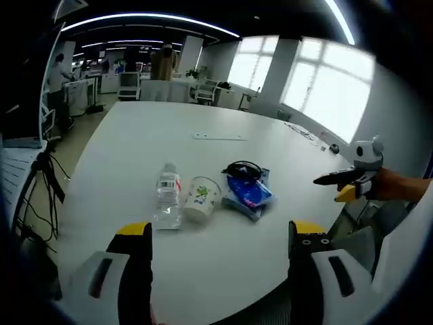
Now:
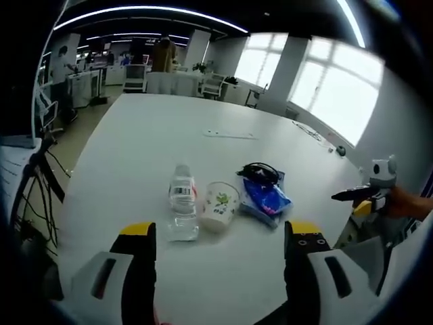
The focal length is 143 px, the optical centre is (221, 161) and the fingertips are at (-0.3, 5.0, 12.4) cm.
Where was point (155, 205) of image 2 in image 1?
[144, 199]
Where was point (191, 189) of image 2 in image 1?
[175, 183]
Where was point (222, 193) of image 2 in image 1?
[202, 186]
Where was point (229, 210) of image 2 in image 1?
[209, 201]
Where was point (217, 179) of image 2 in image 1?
[200, 174]
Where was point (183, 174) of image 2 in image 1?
[169, 171]
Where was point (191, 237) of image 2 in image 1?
[174, 225]
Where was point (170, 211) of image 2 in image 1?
[157, 203]
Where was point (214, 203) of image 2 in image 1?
[195, 195]
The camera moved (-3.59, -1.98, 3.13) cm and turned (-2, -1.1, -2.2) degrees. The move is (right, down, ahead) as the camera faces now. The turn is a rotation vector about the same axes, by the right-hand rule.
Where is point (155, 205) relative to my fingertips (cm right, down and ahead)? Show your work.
In image 1: (144, 199)
Lens distortion: large, but it mostly cancels out here
Corrected for the turn = (144, 199) rotated by (2, 1.1, 2.2) degrees = (147, 190)
Parallax in y = 190 - 205 = -15 px
Pixels from centre = 190 - 161 = 29 px
Depth = (focal length × move down - pixels from centre × move ahead) / parallax = (143 × (-1.98) - 29 × 3.13) / (-15) = (-283.14 - 90.77) / (-15) = -373.91 / (-15) = 24.9 cm
Right of the camera ≈ -12.9 cm
Down from the camera ≈ 8.6 cm
From the fingertips = (right, down, depth) - fingertips = (-12.9, 8.6, 24.9) - (-0.3, 5.0, 12.4) = (-12.6, 3.6, 12.5) cm
Between the fingers? no
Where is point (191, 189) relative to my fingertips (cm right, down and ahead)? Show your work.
In image 1: (175, 183)
Lens distortion: too large to triangulate
Depth by eye ≈ 25.4 cm
Right of the camera = (x - centre x) × depth / focal length = (191 - 221) × 25.4 / 143 = -5.3 cm
Down from the camera = (y - centre y) × depth / focal length = (189 - 161) × 25.4 / 143 = 5.0 cm
From the fingertips = (right, down, depth) - fingertips = (-5.3, 5.0, 25.4) - (-0.3, 5.0, 12.4) = (-5.0, 0.0, 13.0) cm
Between the fingers? no
